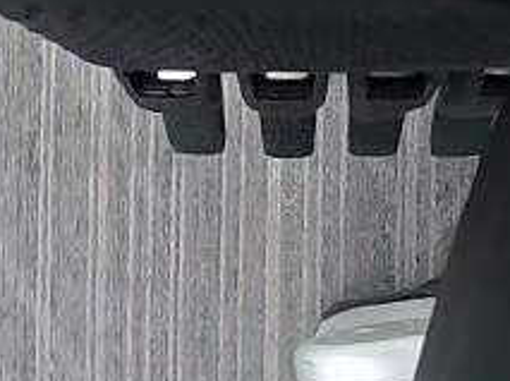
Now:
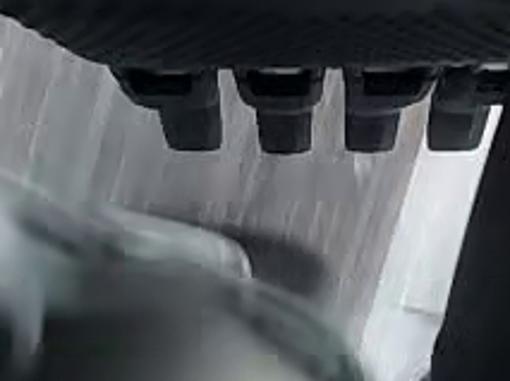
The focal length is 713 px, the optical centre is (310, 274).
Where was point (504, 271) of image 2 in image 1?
on the gripper
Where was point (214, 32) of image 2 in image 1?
on the gripper
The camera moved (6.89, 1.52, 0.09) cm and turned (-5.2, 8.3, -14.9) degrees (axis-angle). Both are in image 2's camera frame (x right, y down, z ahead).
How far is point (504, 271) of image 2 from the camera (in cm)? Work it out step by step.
Match in image 1: it moves with the camera, so can't triangulate
Depth by eye ≈ 6.7 cm
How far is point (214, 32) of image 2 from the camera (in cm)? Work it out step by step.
Match in image 1: it moves with the camera, so can't triangulate
Depth by eye ≈ 7.0 cm
